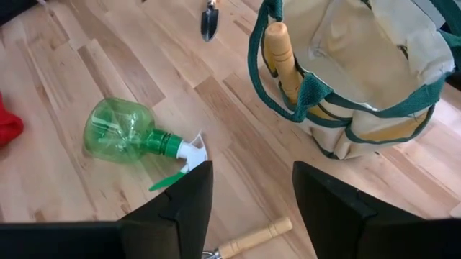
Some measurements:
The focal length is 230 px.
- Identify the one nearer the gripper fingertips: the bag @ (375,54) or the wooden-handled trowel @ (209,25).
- the bag
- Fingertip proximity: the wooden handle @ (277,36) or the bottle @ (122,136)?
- the wooden handle
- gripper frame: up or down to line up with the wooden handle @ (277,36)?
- up
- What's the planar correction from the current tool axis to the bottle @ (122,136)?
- 152 mm to the left / 54 mm down
